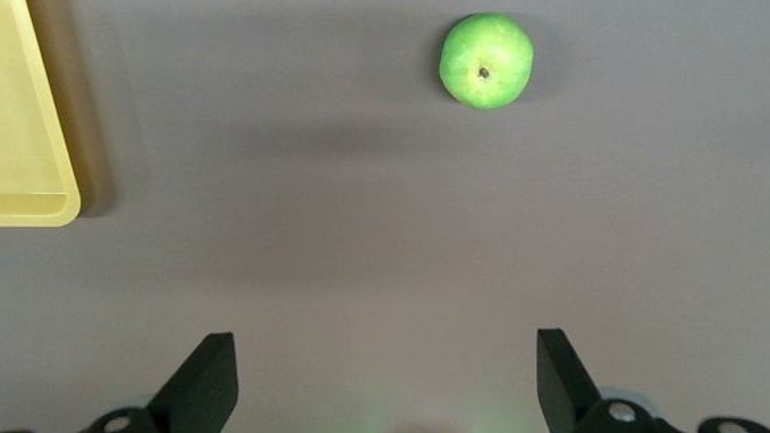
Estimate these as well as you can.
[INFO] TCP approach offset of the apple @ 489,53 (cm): 25.8
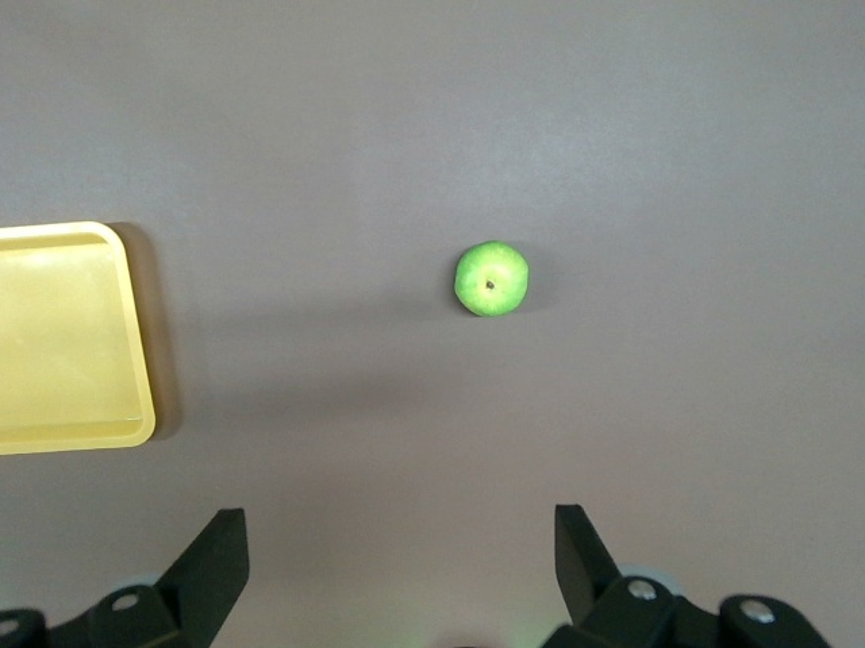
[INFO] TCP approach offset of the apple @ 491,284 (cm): 37.7
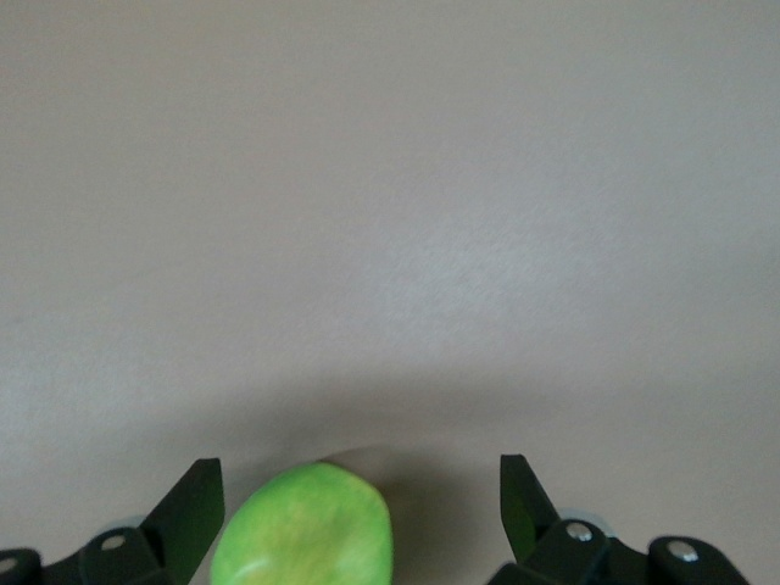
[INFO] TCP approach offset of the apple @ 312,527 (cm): 2.5
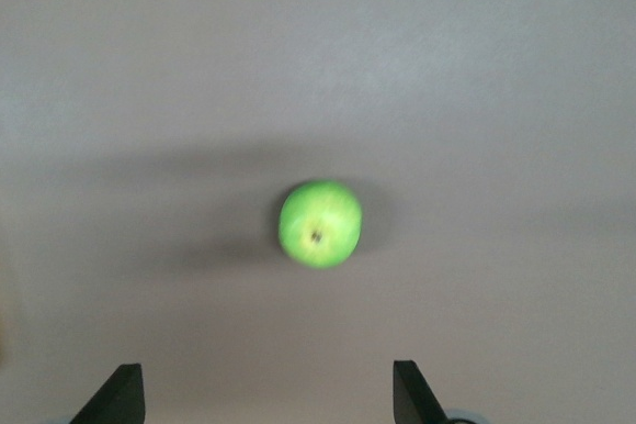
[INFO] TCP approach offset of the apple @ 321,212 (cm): 21.8
